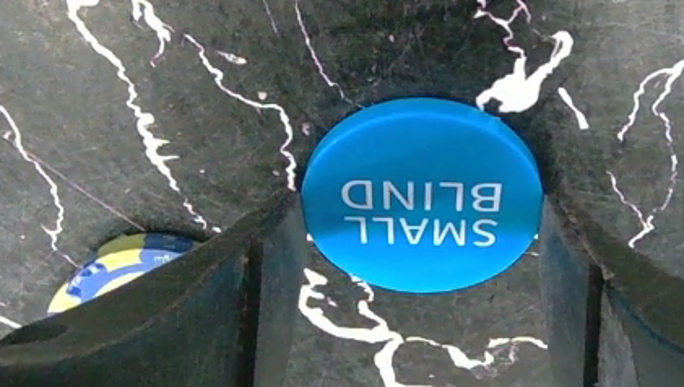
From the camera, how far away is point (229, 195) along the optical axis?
15.7 cm

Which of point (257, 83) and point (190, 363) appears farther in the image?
point (257, 83)

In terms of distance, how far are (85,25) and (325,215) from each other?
0.187 feet

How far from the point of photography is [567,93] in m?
0.131

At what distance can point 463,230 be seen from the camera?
0.146 meters

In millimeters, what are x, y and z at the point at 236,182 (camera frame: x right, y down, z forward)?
(-22, -3, 155)

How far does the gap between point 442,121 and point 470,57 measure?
0.51 inches

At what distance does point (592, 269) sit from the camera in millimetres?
95

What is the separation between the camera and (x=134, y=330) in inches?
3.20

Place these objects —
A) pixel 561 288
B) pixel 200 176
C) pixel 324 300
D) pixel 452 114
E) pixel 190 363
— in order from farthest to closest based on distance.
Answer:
pixel 324 300 > pixel 200 176 > pixel 452 114 > pixel 561 288 > pixel 190 363

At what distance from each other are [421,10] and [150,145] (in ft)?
0.207

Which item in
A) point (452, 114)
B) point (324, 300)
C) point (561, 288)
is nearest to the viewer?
point (561, 288)

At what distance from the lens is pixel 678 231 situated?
0.497 ft

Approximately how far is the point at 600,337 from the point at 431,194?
0.210 feet

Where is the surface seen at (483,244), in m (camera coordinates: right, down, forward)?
(0.030, 0.011, 0.148)

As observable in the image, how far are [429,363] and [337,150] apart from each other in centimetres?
7.8

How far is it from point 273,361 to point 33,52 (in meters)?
0.072

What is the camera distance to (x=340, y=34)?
5.05 inches

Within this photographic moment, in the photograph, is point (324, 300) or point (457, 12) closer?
point (457, 12)

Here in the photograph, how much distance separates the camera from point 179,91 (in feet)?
0.460

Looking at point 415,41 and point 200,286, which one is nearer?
point 200,286

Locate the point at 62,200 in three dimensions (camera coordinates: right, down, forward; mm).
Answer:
(-59, 1, 163)

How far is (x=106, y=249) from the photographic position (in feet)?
0.536
